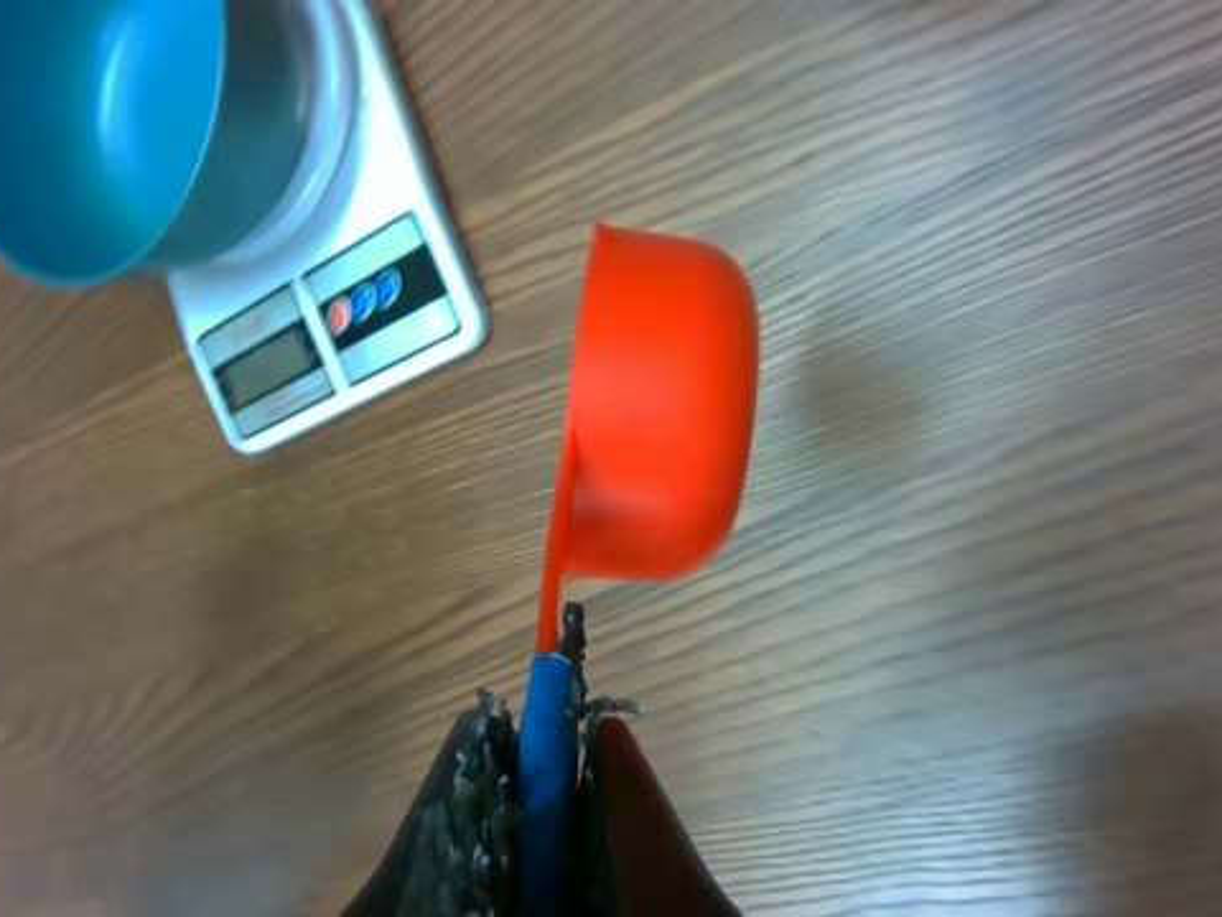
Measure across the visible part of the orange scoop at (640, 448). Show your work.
Physical span: about 2.7 cm
Endpoints: (567, 438), (743, 463)
Apparent span = sqrt((743 - 567)^2 + (463 - 438)^2) = 178 px
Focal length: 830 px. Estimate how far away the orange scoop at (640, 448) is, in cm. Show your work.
Distance from the camera = focal length * physical span / apparent span = 830 * 2.7 / 178 = 12.6 cm
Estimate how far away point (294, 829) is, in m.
0.433
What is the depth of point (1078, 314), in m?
0.270
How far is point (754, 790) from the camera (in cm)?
32.8
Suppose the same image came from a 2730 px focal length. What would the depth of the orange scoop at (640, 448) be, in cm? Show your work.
Distance from the camera = focal length * physical span / apparent span = 2730 * 2.7 / 178 = 41.4 cm
